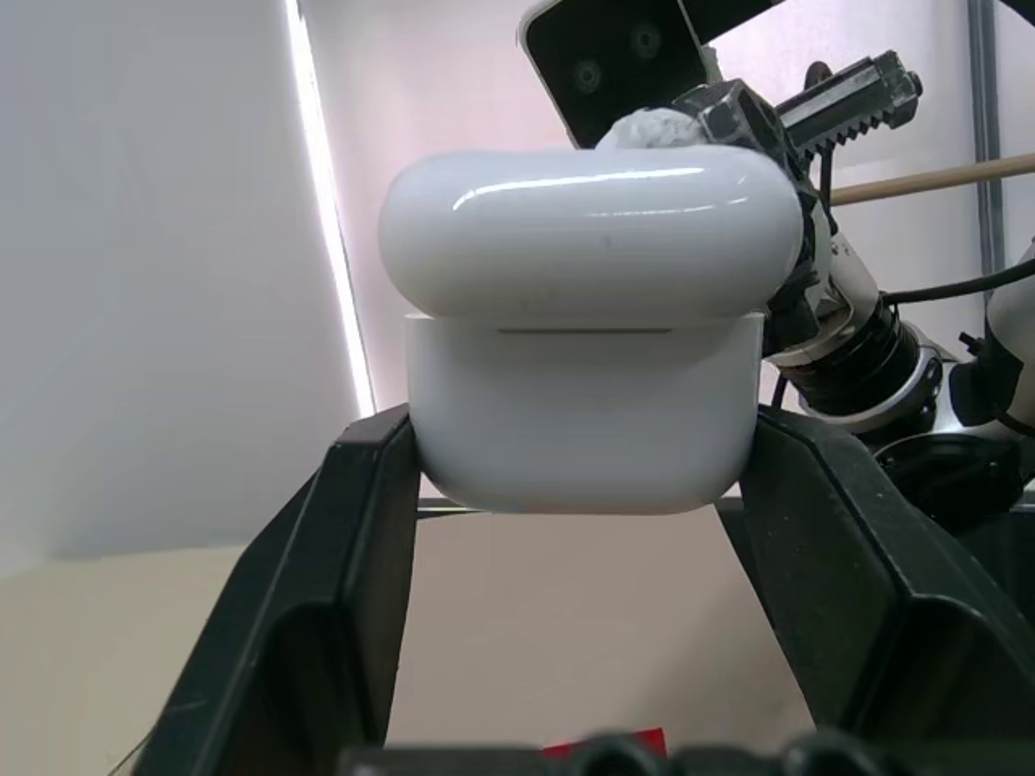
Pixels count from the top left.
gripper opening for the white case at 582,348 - 4.8 centimetres.
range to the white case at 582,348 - 8.5 centimetres.
